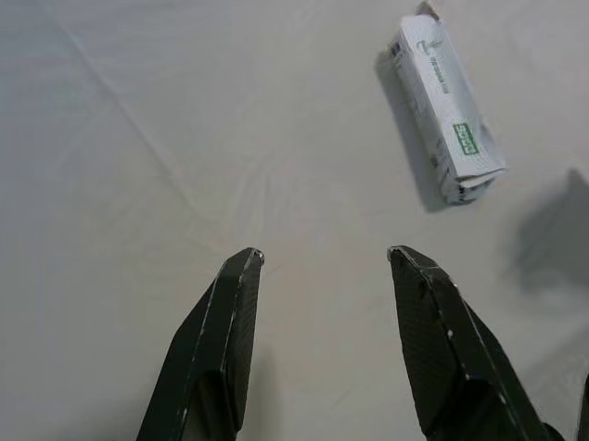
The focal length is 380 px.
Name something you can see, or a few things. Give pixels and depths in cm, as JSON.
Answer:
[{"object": "packet", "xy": [448, 109], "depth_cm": 25.1}]

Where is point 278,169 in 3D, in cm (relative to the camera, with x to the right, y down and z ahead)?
(-1.2, -3.8, 28.4)

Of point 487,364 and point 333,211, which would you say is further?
point 333,211

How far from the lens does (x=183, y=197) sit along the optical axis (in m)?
0.288

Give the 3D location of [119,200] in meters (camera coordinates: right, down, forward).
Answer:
(-0.137, -0.015, 0.298)

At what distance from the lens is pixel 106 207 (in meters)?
0.297

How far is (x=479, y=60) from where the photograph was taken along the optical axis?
0.298 m

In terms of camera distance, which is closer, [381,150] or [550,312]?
[550,312]

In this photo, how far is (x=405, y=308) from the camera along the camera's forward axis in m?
0.097

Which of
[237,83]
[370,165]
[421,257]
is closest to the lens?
[421,257]

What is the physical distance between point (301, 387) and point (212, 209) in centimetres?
13.7

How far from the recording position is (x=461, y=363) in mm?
66

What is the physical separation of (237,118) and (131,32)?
181 millimetres

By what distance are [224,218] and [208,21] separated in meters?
0.222

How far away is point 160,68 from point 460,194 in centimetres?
28.8

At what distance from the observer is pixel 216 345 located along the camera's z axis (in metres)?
0.070

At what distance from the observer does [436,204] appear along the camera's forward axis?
254 millimetres

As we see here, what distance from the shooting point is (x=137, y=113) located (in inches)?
13.20
